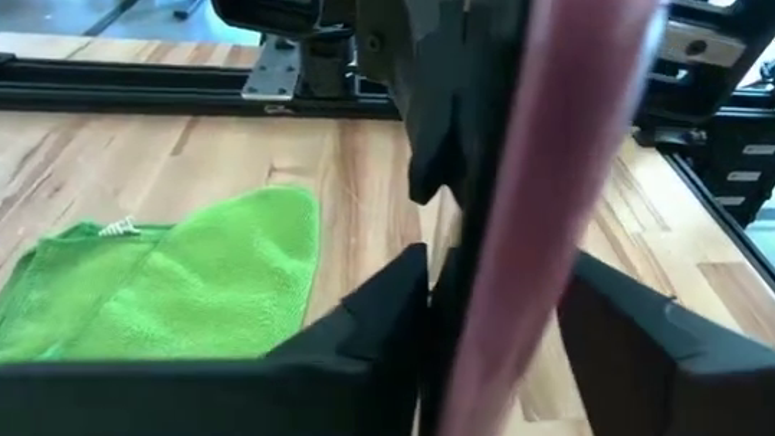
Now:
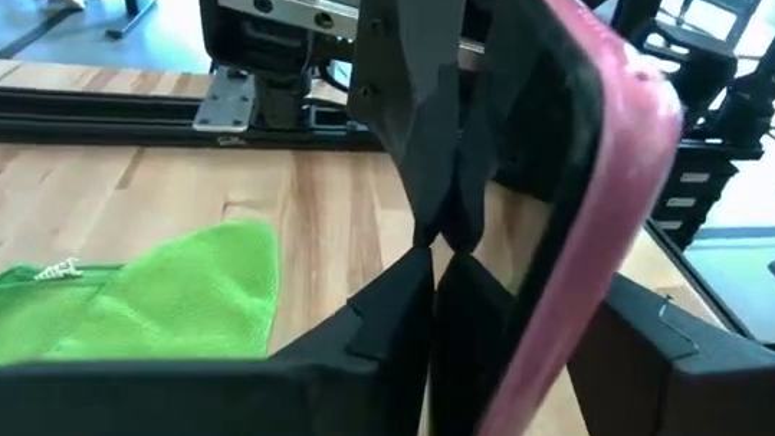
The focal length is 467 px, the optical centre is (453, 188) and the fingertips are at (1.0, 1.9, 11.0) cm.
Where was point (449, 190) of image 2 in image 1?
[447, 133]
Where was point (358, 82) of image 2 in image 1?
[364, 32]
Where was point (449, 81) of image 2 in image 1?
[452, 20]
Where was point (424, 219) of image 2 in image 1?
[424, 162]
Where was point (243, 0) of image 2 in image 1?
out of view
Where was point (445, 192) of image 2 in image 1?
[443, 135]
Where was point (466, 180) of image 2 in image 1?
[463, 123]
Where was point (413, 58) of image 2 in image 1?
out of view
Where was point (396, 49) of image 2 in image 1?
out of view
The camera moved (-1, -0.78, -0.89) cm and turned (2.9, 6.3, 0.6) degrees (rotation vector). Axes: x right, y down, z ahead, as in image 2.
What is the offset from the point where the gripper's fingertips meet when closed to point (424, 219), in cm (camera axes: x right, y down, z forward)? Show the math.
In image 1: (424, 162)
Lens distortion: small
Corrected for the turn = (424, 162) rotated by (-2.9, -6.3, -0.6) degrees = (372, 186)
Shift in x = 372 - 424 = -52 px
Pixels from centre = 372 - 453 = -81 px
Depth = (focal length · move right - pixels from centre · move ahead) / shift = (467 · (-1) - (-81) · (-0.89)) / (-52) = (-467 - 72.09) / (-52) = -539.09 / (-52) = 10.4 cm
Right of the camera = (x - centre x) · depth / focal length = (424 - 453) · 10.4 / 467 = -0.6 cm
Down from the camera = (y - centre y) · depth / focal length = (219 - 188) · 10.4 / 467 = 0.7 cm
From the fingertips = (right, down, depth) - fingertips = (-0.6, 0.7, 10.4) - (1.0, 1.9, 11.0) = (-1.6, -1.2, -0.6) cm
Would the fingertips close on that exact spot? maybe
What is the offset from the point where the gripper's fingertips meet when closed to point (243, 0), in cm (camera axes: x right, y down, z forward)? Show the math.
In image 1: out of view, so can't triangulate
Depth ≈ 16.1 cm
Right of the camera = (x - centre x) · depth / focal length = (243 - 453) · 16.1 / 467 = -7.2 cm
Down from the camera = (y - centre y) · depth / focal length = (0 - 188) · 16.1 / 467 = -6.5 cm
From the fingertips = (right, down, depth) - fingertips = (-7.2, -6.5, 16.1) - (1.0, 1.9, 11.0) = (-8.2, -8.4, 5.1) cm
Would the fingertips close on that exact spot? no
